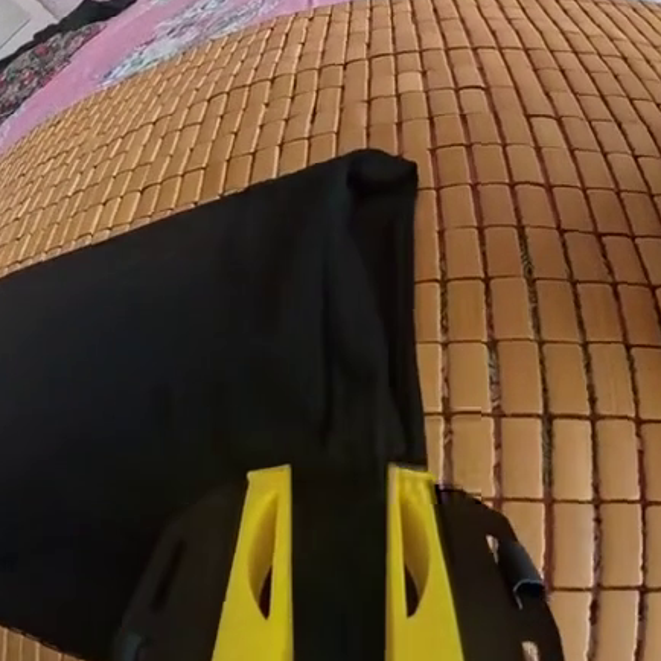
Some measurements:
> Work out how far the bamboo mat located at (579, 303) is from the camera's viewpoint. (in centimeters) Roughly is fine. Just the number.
21
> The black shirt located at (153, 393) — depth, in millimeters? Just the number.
252
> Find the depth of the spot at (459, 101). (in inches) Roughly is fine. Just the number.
12
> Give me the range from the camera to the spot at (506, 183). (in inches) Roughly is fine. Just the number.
10
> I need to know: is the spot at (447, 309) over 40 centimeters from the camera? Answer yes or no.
No.
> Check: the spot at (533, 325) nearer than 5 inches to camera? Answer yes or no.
No.
